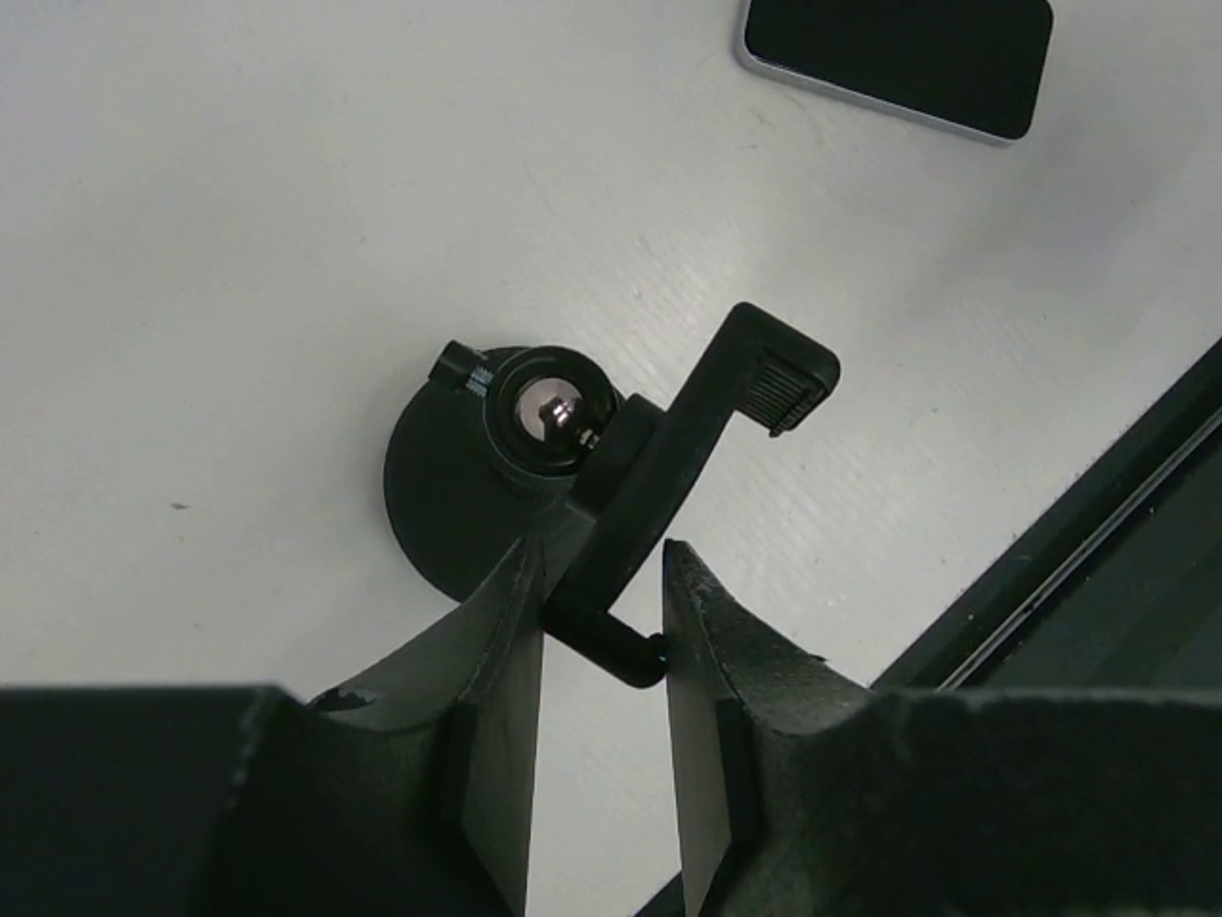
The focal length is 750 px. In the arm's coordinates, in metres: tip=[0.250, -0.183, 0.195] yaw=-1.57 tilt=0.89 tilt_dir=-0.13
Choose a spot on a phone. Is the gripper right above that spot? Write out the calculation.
Phone: pixel (957, 65)
Spot straight below the gripper: (607, 556)
Offset right in the picture: about 0.190 m
Offset up in the picture: about 0.205 m
Picture right, in the arm's axes = (cos(yaw), sin(yaw)) = (cos(-1.57), sin(-1.57)) = (0.001, -1.000)
Picture up, in the arm's axes = (-sin(yaw), cos(yaw)) = (1.000, 0.001)
Move = offset right * picture right + offset up * picture up = 0.190 * (0.001, -1.000) + 0.205 * (1.000, 0.001) = (0.205, -0.190) m
Goal = tip + move = (0.250, -0.183) + (0.205, -0.190) = (0.455, -0.373) m
Length of the move = sqrt(0.205^2 + (-0.190)^2) = 0.280 m
Lined up (within 0.02 m)? 0.280 >= 0.02, so no
